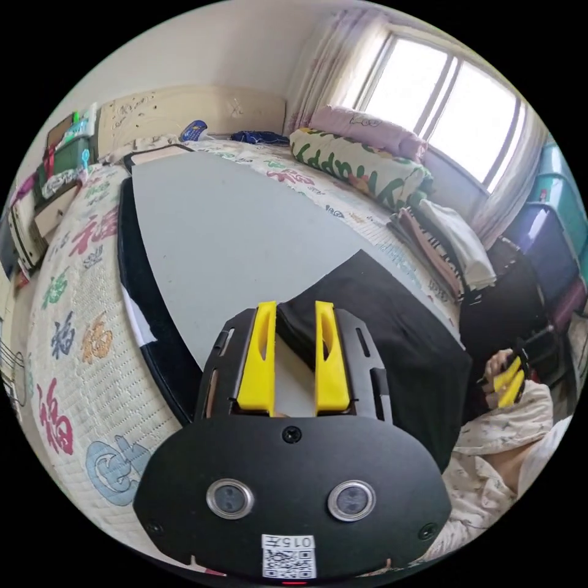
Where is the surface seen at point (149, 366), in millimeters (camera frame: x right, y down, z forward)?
(-294, 130, 252)

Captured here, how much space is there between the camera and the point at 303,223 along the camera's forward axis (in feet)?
2.227

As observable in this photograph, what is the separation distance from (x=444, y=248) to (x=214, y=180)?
1.433 m

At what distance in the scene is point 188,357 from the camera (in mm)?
288

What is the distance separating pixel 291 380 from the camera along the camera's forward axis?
1.062 feet

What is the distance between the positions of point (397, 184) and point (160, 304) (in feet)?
5.887

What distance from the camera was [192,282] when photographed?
38.1cm

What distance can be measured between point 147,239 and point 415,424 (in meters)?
0.937

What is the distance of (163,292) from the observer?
342mm

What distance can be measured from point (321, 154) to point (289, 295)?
188.2 centimetres

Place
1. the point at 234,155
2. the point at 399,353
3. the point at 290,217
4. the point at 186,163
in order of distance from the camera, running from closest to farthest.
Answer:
the point at 399,353
the point at 290,217
the point at 186,163
the point at 234,155

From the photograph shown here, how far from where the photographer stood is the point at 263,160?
1.312 m

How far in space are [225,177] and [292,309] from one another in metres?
0.957

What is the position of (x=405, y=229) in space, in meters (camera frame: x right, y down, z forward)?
(0.740, -0.485, 0.996)

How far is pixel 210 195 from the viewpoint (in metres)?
0.654

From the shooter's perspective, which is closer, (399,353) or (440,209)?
(399,353)

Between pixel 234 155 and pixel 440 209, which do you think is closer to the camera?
pixel 440 209

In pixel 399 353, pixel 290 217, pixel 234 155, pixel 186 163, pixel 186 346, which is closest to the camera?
pixel 186 346

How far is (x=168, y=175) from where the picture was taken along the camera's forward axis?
2.421 feet

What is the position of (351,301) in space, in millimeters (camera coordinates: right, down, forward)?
(156, 1, 487)

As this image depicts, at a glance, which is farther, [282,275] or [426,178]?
[426,178]

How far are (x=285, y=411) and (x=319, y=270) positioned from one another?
39.8 cm

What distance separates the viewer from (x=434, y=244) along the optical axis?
2.849 ft
